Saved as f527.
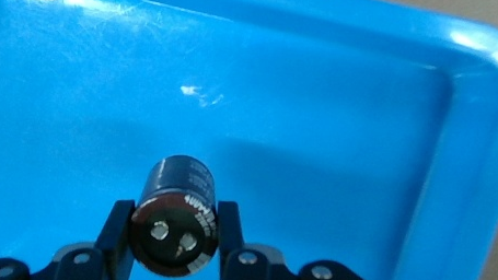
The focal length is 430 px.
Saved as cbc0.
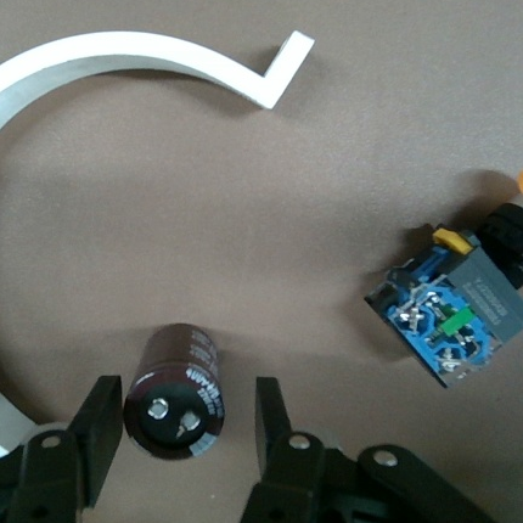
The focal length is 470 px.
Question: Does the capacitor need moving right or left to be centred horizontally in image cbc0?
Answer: right

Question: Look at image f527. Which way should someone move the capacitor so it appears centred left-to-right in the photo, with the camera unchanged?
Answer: right

